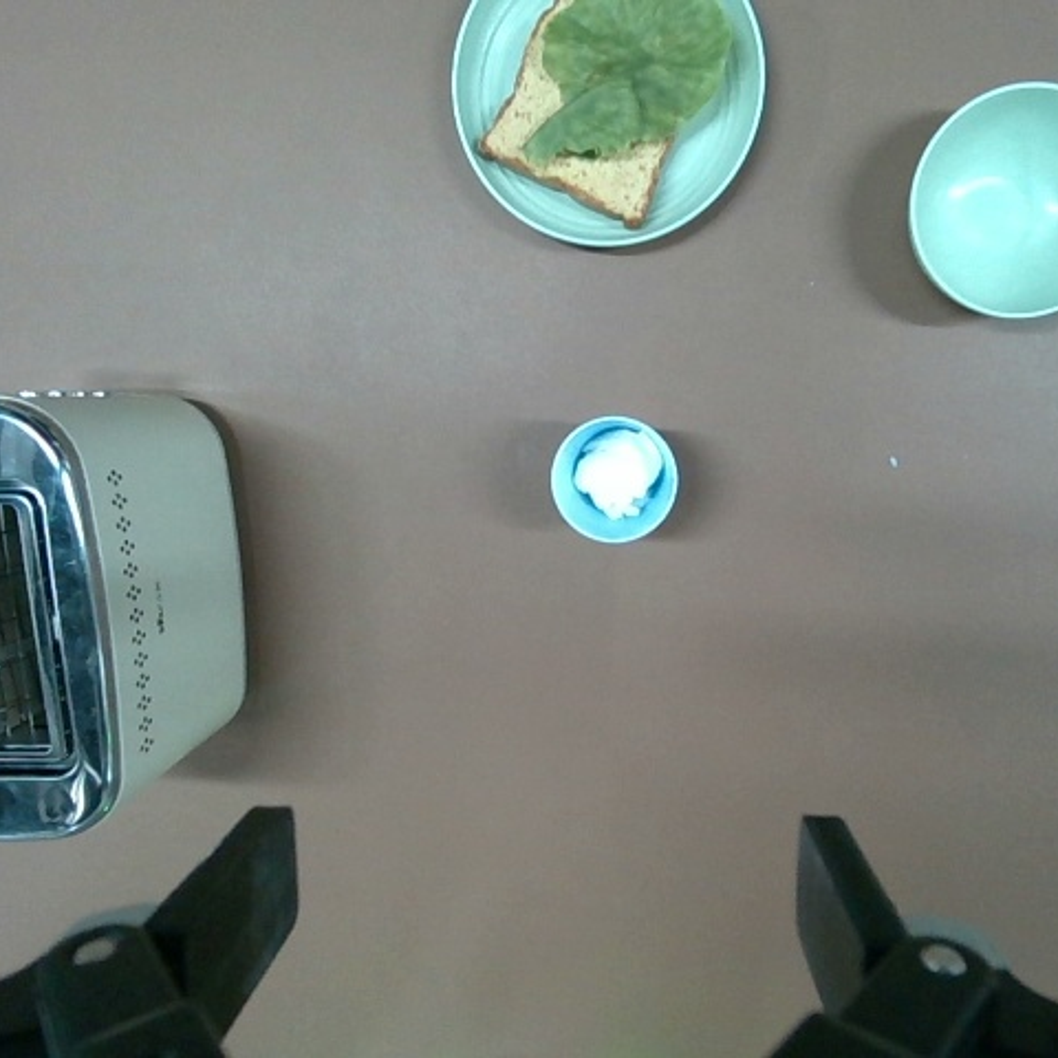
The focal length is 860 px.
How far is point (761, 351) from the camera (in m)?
0.578
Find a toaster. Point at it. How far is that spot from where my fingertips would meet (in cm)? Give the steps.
Where the fingertips would meet: at (548, 861), depth ≈ 16.4 cm
Toaster: at (73, 519), depth ≈ 45.6 cm
Forward = object depth − fingertip depth = 45.6 − 16.4 = 29.2 cm
Right of the fingertips ≈ -27.4 cm
Down from the fingertips ≈ -7.3 cm
Distance = √(forward² + right² + down²) = √(29.2² + (-27.4)² + (-7.3)²) = 40.7 cm
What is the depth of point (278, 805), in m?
0.652
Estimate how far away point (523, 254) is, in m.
0.579
